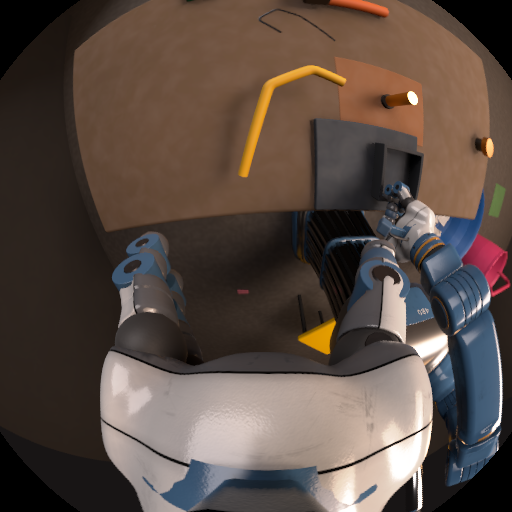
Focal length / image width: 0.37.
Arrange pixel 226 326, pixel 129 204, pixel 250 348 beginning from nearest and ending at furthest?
pixel 129 204 → pixel 226 326 → pixel 250 348

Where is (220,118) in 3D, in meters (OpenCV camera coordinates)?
(-0.063, -0.246, 0.268)

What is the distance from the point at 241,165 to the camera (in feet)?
0.873

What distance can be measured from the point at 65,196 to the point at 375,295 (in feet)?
6.485

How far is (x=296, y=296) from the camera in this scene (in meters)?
1.691

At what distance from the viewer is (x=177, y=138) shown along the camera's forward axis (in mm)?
287

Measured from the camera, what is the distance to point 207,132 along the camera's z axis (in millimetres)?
283

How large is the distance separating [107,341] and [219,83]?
86.80 inches

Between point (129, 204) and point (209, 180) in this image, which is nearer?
point (209, 180)

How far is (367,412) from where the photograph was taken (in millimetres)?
23

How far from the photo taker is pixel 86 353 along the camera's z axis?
104.6 centimetres

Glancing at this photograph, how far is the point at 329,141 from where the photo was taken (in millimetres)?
272

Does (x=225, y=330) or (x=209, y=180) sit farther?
(x=225, y=330)

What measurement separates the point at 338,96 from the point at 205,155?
0.275 m

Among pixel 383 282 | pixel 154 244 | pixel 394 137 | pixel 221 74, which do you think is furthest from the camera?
pixel 394 137

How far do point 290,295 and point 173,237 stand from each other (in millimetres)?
1140

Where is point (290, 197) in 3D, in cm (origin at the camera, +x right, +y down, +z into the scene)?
(6.8, -11.5, 35.2)

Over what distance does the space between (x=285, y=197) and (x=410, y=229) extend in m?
0.236

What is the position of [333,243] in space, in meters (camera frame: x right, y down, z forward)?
(0.328, -0.053, 0.744)

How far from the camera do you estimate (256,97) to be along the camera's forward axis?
24.3cm

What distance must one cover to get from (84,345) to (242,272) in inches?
66.12

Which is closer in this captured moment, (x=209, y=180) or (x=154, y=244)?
(x=154, y=244)

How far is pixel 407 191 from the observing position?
22.5 centimetres
